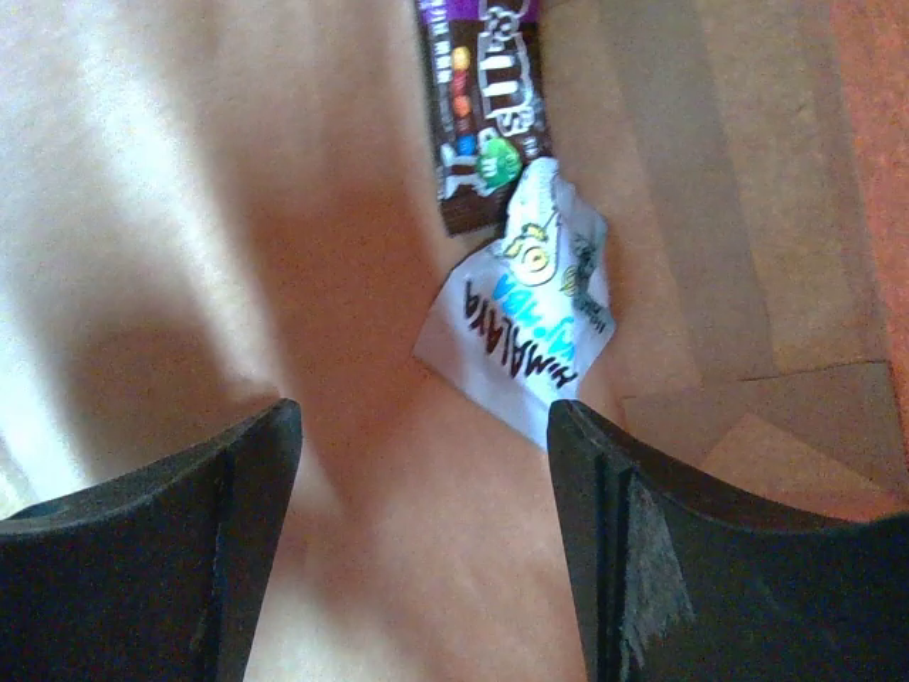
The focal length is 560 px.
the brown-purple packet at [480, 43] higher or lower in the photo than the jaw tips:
higher
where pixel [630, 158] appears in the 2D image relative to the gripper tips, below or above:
above
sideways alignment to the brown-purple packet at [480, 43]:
20mm right
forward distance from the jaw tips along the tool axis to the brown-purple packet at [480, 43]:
138mm
